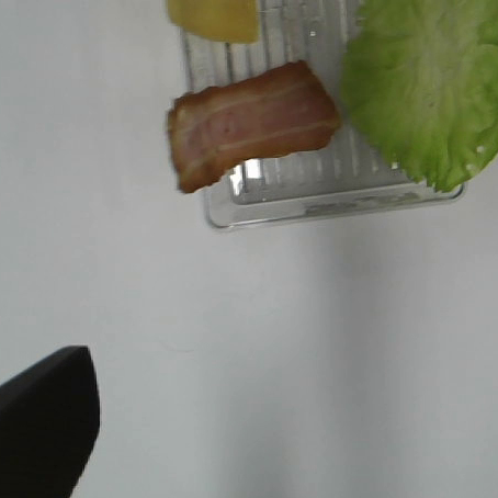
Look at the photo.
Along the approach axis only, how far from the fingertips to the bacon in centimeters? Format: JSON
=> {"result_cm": 20.9}
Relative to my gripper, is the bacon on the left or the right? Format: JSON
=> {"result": "left"}
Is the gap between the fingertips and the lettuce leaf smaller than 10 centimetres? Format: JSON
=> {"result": false}
